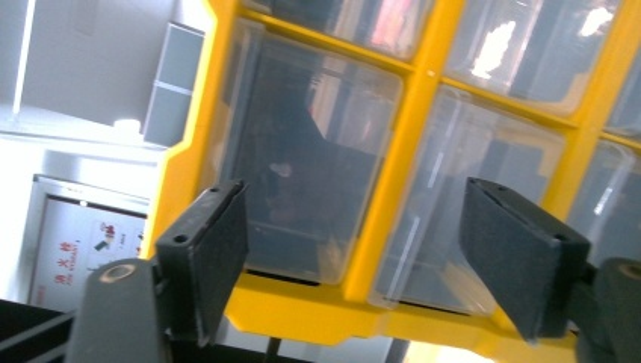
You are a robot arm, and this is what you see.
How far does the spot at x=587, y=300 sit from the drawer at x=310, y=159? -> 0.117m
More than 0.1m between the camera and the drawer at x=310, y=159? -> yes
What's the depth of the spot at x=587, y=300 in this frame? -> 0.066m
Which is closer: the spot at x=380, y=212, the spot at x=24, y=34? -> the spot at x=380, y=212
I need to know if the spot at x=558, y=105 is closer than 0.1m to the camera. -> no
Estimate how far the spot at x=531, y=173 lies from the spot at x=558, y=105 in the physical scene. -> 0.038m
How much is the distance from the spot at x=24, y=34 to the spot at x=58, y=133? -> 0.568m
